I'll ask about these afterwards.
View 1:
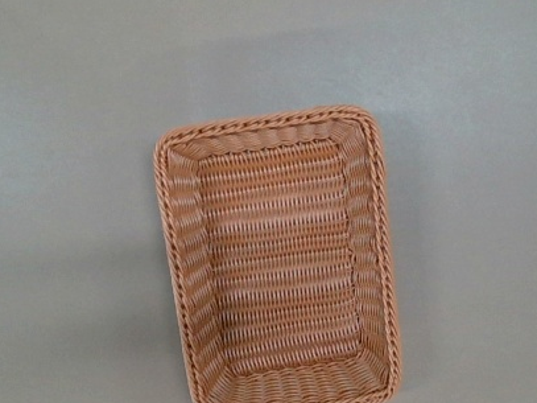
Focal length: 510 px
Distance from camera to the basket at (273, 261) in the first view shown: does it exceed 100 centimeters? No
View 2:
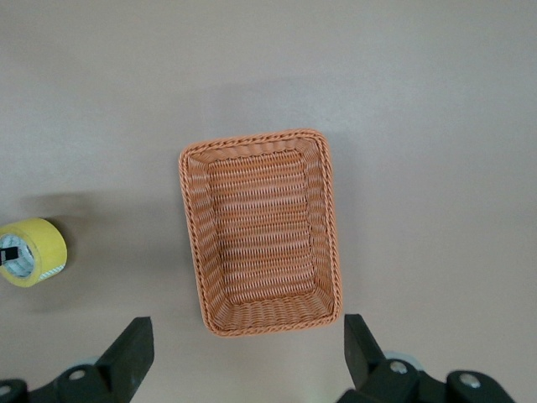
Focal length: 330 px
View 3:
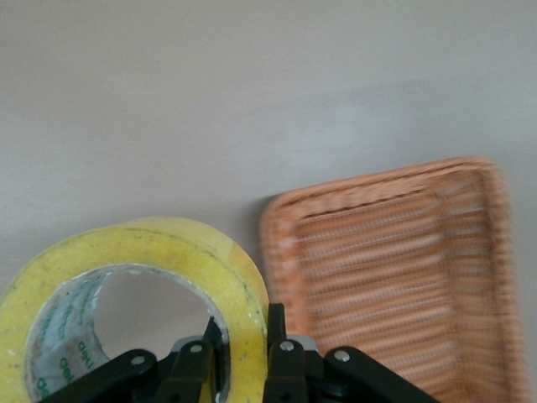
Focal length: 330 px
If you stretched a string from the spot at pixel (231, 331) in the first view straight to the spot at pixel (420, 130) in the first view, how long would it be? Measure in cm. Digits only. 33.0
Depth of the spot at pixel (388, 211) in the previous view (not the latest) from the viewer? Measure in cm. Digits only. 58.7
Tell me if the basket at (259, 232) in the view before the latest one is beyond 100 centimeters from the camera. No
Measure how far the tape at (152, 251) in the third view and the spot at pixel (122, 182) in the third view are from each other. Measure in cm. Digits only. 23.6
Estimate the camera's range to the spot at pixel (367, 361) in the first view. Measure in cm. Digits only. 60.3
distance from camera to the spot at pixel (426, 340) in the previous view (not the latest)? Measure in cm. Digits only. 62.3
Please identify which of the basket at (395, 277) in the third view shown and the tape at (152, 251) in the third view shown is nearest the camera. tape
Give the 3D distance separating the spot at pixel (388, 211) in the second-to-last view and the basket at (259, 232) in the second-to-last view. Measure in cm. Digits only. 23.5
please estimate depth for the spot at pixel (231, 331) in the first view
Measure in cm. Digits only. 62.3
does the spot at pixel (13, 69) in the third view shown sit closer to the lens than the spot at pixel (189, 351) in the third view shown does No
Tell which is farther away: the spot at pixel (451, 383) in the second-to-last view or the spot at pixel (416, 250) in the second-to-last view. spot at pixel (416, 250) in the second-to-last view
